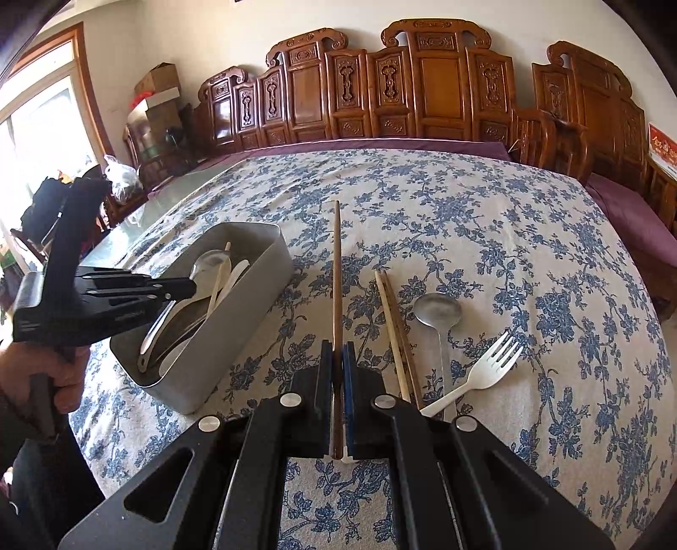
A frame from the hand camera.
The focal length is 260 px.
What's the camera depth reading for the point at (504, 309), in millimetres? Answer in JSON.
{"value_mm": 205}
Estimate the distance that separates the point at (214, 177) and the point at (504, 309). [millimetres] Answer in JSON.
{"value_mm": 794}
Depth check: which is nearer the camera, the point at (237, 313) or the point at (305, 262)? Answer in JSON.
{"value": "point at (237, 313)"}
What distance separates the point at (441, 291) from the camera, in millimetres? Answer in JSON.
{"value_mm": 236}
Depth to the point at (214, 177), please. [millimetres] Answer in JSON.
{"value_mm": 682}
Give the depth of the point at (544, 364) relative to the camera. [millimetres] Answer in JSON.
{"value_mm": 158}
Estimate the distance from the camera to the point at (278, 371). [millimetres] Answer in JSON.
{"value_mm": 205}
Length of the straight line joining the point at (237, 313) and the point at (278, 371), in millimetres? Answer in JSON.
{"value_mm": 62}
